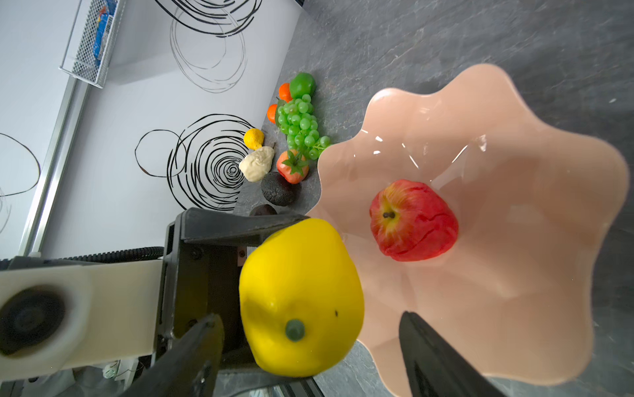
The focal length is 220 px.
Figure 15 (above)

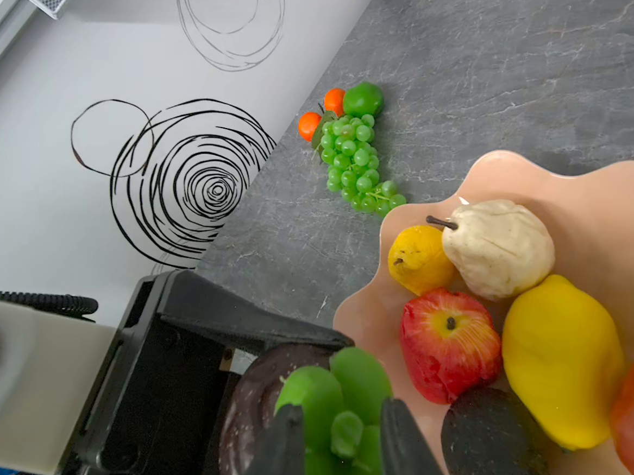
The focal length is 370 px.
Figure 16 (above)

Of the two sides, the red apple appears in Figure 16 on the right.
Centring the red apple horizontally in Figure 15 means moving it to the left.
